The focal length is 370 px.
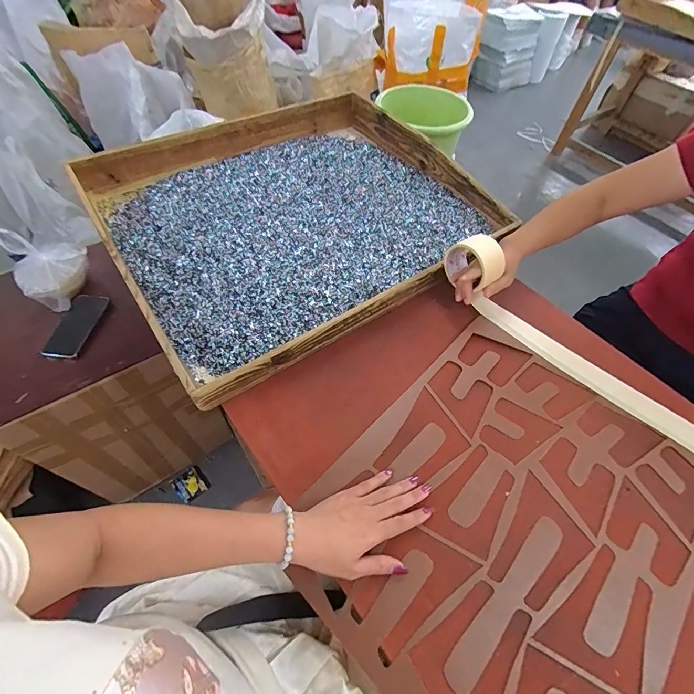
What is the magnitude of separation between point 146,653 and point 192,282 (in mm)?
530

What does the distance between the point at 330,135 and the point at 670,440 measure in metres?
0.987

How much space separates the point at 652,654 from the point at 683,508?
0.188 m

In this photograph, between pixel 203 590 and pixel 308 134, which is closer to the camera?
pixel 203 590

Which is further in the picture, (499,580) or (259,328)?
(259,328)

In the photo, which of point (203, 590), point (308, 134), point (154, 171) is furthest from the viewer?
point (308, 134)

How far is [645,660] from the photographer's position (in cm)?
40.2

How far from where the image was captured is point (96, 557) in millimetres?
352

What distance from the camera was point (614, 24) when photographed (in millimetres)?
1812

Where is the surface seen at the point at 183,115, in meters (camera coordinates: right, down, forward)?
(-0.494, -0.700, 1.104)

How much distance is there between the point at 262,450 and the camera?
51.1 cm

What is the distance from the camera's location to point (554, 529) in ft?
1.543

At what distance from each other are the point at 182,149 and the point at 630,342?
1054 mm

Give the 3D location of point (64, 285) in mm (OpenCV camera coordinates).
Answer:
(-625, -136, 808)

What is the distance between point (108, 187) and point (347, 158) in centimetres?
53.6

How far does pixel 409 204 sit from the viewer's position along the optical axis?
0.823 metres

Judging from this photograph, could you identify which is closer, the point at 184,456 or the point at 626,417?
the point at 626,417

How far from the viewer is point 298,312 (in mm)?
621

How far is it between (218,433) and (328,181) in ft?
2.590

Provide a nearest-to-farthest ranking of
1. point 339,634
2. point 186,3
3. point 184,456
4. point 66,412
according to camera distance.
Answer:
1. point 339,634
2. point 66,412
3. point 184,456
4. point 186,3

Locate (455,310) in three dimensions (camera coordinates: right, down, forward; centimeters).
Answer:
(19.6, -6.6, 66.0)

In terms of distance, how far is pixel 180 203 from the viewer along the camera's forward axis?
77.4cm

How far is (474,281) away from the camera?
62.6 centimetres
